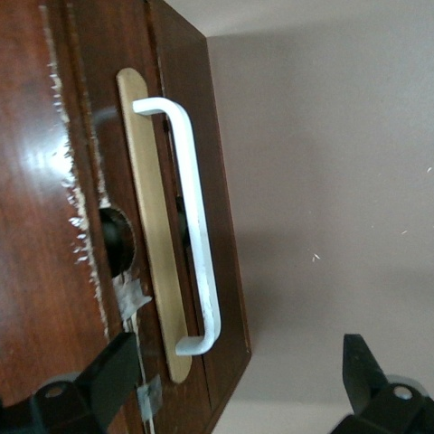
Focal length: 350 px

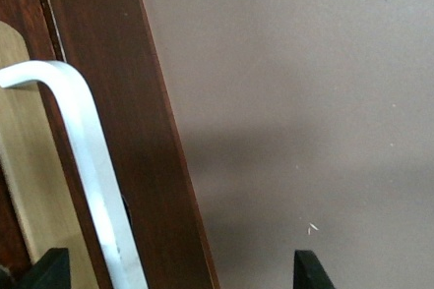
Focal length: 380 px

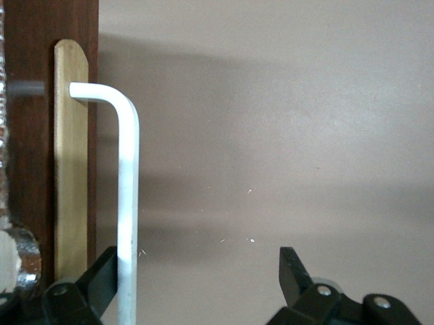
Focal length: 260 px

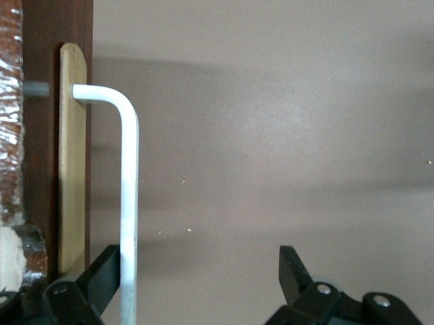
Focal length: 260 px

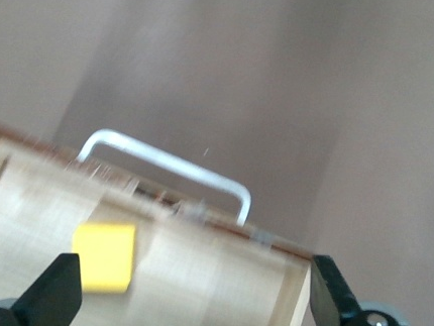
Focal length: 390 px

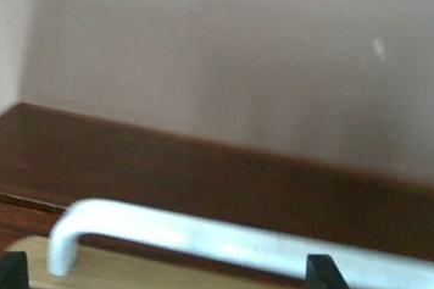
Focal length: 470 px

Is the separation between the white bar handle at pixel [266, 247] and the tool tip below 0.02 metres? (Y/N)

N.

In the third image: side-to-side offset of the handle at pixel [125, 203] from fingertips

Left by 0.036 metres.

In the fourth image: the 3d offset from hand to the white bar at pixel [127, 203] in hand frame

Left by 0.036 metres; up by 0.046 metres; back by 0.029 metres.

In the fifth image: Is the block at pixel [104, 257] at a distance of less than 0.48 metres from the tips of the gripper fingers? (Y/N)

Y.

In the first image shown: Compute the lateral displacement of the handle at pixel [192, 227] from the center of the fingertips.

Left by 0.035 metres.

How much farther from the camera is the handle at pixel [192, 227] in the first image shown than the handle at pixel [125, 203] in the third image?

0.096 metres.

